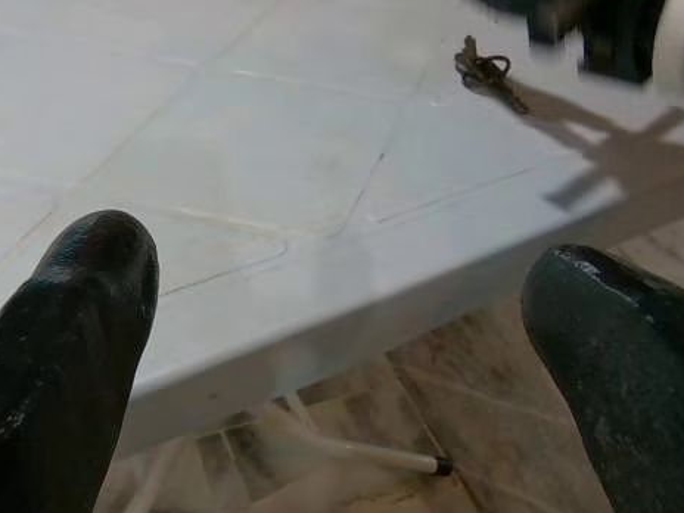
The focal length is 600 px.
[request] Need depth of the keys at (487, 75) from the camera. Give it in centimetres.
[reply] ~32.7 cm
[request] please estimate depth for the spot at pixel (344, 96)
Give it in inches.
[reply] ~12.2 in
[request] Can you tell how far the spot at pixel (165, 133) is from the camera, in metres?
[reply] ~0.274 m
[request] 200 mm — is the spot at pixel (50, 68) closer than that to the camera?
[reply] No
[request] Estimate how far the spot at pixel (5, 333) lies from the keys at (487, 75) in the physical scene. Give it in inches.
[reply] ~12.1 in
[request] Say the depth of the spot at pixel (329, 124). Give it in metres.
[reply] ~0.290 m
